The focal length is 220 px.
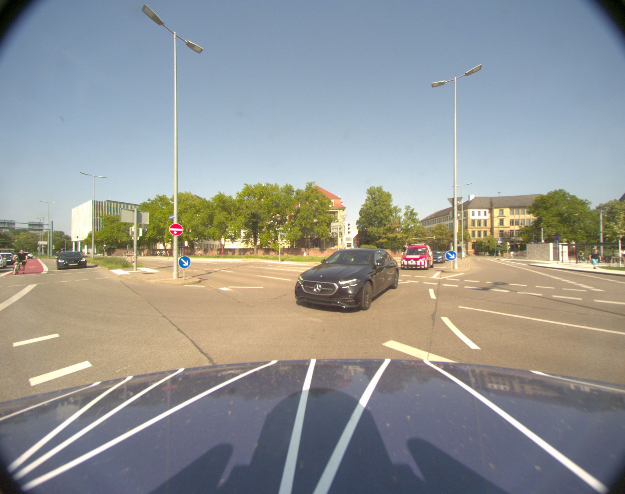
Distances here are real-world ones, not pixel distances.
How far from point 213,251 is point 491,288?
204 ft

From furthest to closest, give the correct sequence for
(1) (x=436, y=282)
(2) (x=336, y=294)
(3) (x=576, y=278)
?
(3) (x=576, y=278) > (1) (x=436, y=282) > (2) (x=336, y=294)

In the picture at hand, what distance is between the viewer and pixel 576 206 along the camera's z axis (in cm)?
6206

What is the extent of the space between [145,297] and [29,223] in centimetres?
6020

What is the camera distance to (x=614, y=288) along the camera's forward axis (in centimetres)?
843

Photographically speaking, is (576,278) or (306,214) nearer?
(576,278)

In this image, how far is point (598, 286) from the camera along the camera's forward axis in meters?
8.74

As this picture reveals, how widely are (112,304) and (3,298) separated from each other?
5.34 meters

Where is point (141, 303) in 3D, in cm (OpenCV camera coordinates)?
(-549, 172, 700)

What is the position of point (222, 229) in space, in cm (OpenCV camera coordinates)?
(-2358, -527, 5680)

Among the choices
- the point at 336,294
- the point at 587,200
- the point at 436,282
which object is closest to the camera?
the point at 336,294

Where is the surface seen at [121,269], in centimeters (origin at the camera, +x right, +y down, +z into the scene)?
(-1558, 160, 1775)

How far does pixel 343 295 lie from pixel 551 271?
19110 mm

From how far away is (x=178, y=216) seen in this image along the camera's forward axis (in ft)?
188

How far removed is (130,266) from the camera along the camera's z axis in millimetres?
18470

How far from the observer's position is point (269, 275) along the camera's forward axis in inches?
529

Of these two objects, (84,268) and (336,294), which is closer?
(336,294)

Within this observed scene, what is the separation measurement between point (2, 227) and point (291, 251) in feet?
176

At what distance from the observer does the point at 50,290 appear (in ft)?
32.1

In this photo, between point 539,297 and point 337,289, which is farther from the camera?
point 539,297

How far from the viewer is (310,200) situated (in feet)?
175

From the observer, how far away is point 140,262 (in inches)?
781

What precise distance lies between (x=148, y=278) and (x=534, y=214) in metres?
98.5
